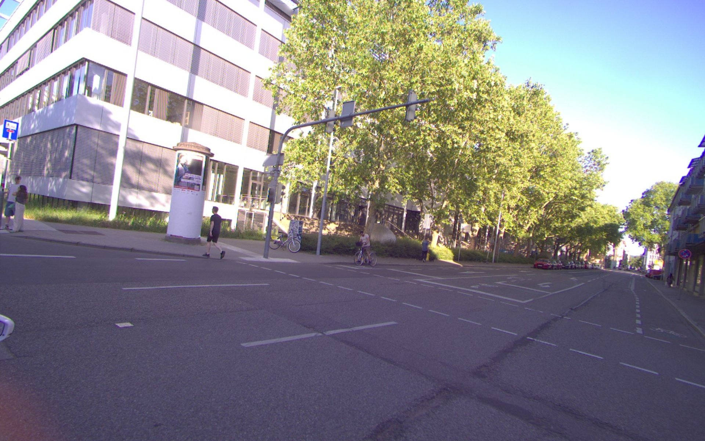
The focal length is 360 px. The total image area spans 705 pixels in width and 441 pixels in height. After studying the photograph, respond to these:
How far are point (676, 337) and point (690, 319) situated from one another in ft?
18.2

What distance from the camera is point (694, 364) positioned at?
6.81 metres

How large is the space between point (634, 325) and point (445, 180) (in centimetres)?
1947

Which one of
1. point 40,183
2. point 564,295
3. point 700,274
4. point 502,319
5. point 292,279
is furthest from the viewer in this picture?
point 700,274

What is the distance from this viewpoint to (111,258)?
9.61 m

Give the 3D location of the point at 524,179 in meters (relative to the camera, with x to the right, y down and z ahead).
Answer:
(16.46, -4.77, 35.04)

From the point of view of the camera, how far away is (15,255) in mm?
8197

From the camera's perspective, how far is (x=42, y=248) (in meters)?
9.93

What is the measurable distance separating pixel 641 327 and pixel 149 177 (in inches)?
1060

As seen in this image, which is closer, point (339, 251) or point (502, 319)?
point (502, 319)

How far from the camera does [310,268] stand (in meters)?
13.7

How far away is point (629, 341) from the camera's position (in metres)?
7.97

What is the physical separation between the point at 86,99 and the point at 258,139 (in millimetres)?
12258

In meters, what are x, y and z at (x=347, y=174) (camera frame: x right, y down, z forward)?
(-0.44, -3.64, 24.36)

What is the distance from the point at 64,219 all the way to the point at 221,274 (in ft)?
39.9

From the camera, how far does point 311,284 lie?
9.55 meters

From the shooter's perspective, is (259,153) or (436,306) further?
(259,153)

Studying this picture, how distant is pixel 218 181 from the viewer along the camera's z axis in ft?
95.8

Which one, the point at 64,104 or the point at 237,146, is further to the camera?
the point at 237,146

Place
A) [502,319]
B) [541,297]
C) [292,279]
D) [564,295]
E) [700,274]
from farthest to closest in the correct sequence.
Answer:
1. [700,274]
2. [564,295]
3. [541,297]
4. [292,279]
5. [502,319]

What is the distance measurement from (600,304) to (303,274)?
1198 centimetres

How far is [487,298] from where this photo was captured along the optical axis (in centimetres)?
1134

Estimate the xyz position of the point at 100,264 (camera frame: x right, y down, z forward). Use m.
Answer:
(-5.99, 0.77, 8.56)
